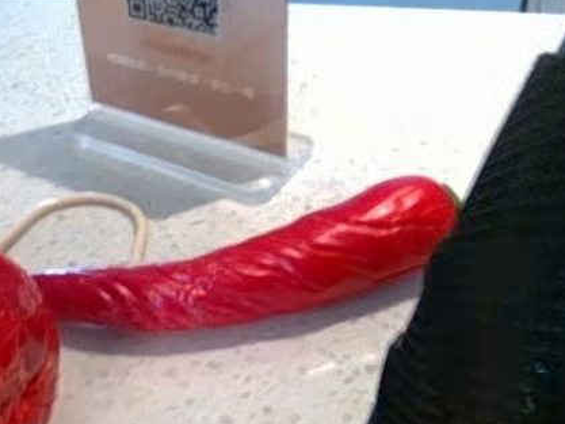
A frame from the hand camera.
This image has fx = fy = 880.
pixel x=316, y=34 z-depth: 18.3 in
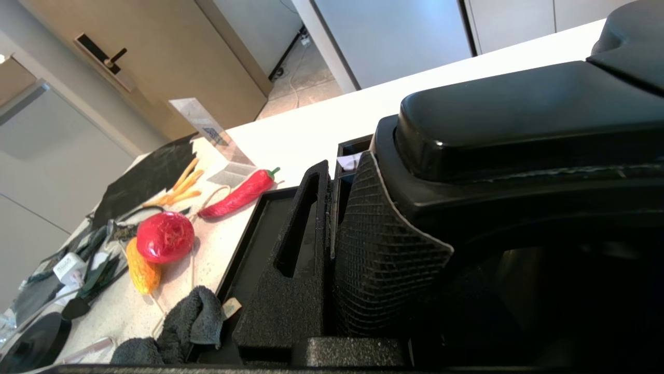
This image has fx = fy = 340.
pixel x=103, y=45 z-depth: 76.9 in
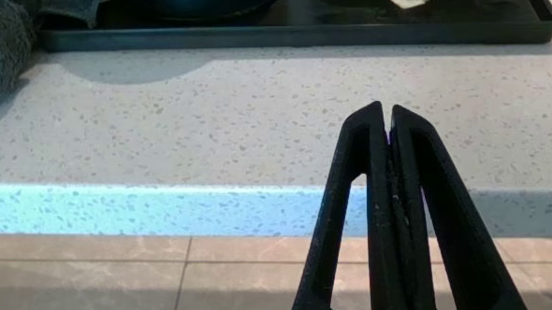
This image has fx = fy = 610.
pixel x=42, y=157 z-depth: 13.9 in
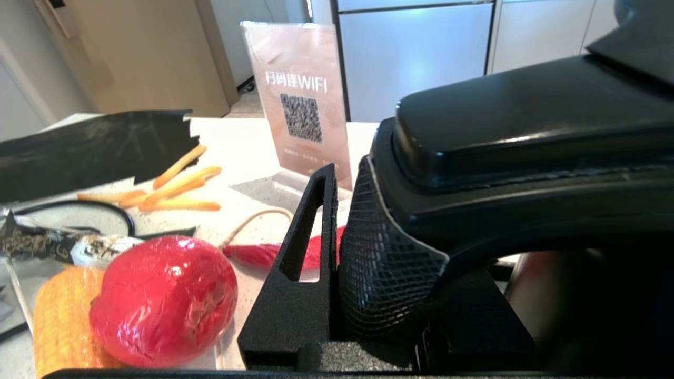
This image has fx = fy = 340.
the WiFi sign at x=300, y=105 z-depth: 12.1 in
